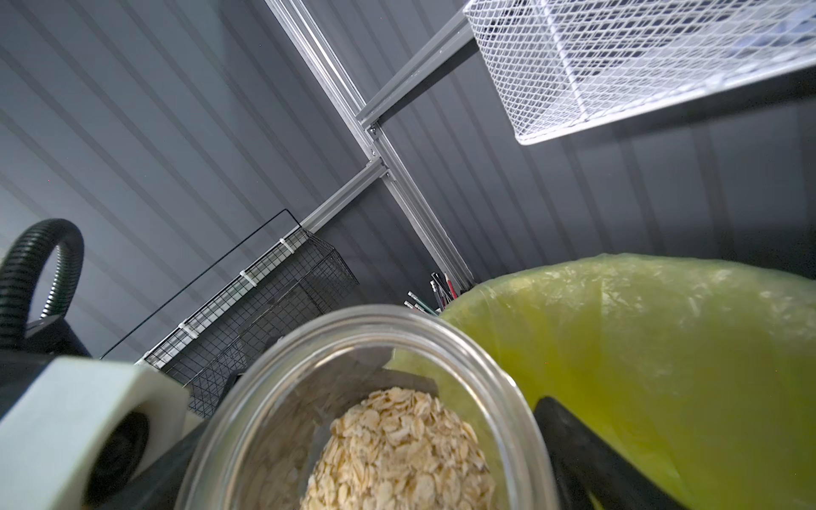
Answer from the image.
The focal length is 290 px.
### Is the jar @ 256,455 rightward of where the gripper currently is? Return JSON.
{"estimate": false}

